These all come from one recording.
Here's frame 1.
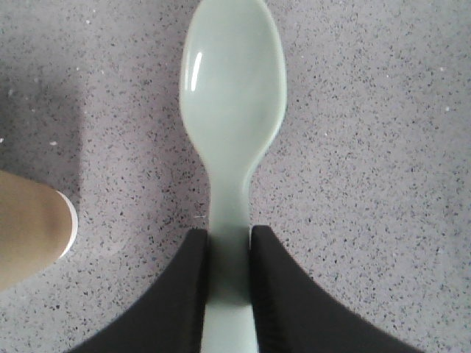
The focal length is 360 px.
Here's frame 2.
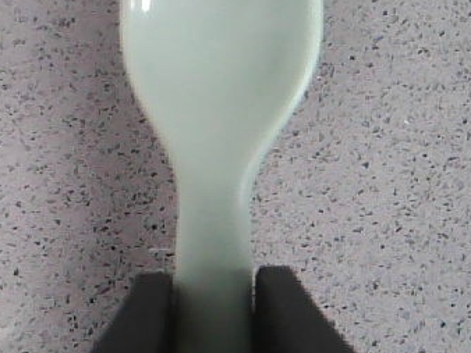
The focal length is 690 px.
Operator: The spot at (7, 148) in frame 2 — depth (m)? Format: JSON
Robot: {"estimate_m": 0.280}
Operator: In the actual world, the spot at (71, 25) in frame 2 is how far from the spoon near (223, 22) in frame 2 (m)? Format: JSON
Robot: {"estimate_m": 0.175}
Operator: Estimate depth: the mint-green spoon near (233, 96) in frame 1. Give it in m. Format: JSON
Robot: {"estimate_m": 0.129}
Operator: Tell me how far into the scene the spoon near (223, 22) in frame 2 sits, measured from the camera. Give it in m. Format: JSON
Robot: {"estimate_m": 0.129}
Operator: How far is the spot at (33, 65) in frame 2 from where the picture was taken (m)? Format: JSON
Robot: {"estimate_m": 0.284}
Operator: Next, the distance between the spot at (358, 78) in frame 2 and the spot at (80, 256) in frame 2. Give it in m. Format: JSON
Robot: {"estimate_m": 0.137}
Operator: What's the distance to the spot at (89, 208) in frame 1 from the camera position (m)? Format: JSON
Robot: {"estimate_m": 0.280}
